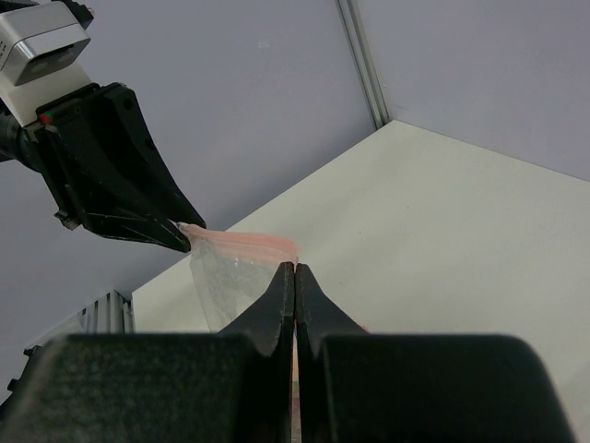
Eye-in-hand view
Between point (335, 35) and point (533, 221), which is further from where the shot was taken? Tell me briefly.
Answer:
Point (335, 35) is the farther one.
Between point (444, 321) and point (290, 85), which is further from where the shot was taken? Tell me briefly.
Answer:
Point (290, 85) is the farther one.
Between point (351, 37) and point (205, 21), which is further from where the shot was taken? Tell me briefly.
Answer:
Point (351, 37) is the farther one.
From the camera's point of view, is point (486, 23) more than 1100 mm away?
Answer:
no
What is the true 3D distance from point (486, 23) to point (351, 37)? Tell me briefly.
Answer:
Around 317 mm.
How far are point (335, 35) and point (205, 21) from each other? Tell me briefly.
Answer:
Approximately 268 mm.
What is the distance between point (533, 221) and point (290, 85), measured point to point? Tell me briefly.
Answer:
Around 516 mm, point to point.
